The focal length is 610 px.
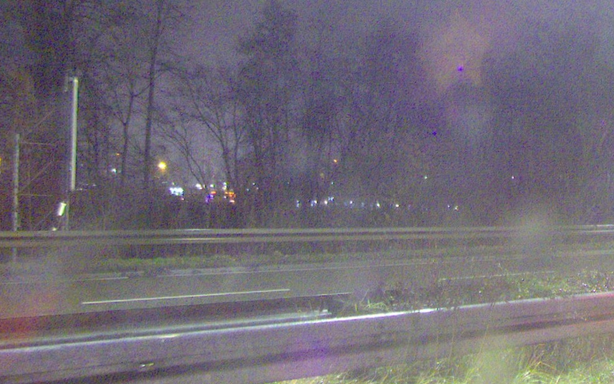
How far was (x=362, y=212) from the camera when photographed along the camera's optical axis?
21453 mm

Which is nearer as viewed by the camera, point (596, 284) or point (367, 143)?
point (596, 284)

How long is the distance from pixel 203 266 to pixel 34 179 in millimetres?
3807

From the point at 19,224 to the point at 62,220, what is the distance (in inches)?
89.4

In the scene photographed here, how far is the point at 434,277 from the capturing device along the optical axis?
13.7 ft

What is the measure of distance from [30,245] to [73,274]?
2169 mm

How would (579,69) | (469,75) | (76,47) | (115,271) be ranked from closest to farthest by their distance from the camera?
(115,271) < (579,69) < (76,47) < (469,75)

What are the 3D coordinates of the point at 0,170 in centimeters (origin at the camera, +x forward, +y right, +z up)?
(1362, -613, 41)

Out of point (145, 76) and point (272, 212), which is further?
point (145, 76)

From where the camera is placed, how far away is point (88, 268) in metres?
12.6

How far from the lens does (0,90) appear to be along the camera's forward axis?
52.1 feet

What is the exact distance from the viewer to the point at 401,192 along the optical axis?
2028 centimetres

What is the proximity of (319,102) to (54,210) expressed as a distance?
2950 cm

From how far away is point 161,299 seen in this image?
847 centimetres

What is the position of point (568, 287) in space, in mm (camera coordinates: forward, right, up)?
(4123, 1866, -657)

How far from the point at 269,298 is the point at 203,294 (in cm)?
120

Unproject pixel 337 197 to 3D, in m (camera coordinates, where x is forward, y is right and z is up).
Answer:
(20.62, 1.08, -0.18)

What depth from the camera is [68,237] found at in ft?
42.4

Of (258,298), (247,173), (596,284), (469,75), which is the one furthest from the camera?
(469,75)

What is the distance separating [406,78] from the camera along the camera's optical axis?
41477mm

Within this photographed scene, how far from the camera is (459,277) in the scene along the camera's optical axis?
4214 mm

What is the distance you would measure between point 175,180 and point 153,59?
2801cm
